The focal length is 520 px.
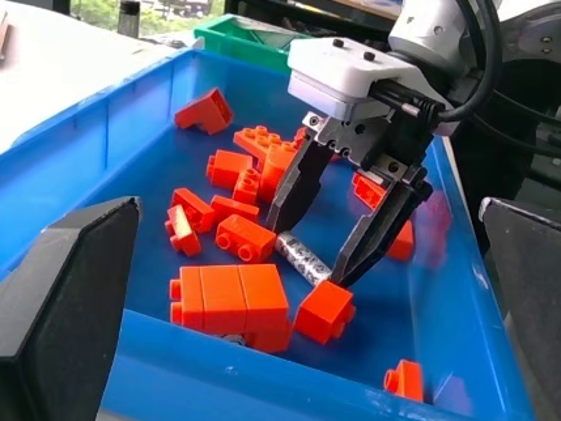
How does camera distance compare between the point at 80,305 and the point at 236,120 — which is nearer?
the point at 80,305

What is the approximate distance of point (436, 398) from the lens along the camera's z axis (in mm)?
202

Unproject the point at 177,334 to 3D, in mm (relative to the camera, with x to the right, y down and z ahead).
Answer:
(-29, 35, 147)

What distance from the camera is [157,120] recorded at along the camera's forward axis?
36.8 cm

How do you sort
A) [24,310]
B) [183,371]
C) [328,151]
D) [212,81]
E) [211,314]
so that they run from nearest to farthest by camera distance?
1. [24,310]
2. [183,371]
3. [211,314]
4. [328,151]
5. [212,81]

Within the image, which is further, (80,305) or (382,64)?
(382,64)

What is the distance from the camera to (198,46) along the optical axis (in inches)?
18.49

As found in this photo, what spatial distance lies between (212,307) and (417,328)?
0.352 feet

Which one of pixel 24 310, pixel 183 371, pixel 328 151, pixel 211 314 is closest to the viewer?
pixel 24 310

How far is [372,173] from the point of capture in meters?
0.258

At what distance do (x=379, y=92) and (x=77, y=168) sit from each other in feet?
0.511

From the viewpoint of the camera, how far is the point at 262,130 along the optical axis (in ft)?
1.276

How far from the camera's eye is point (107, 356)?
0.083 metres

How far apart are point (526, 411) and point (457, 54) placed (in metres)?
0.167

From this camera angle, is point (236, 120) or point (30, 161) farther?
point (236, 120)

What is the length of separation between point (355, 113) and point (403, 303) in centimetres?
10.5

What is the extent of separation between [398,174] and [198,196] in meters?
0.129

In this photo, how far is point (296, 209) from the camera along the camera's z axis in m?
0.290

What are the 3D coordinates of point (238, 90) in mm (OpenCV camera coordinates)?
(-35, -101, 429)

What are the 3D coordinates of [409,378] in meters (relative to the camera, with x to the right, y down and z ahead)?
(0.050, 0.065, 0.202)

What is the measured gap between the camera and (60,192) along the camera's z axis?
0.831 ft

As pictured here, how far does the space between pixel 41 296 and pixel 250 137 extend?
0.320m

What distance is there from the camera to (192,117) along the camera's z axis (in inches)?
15.52
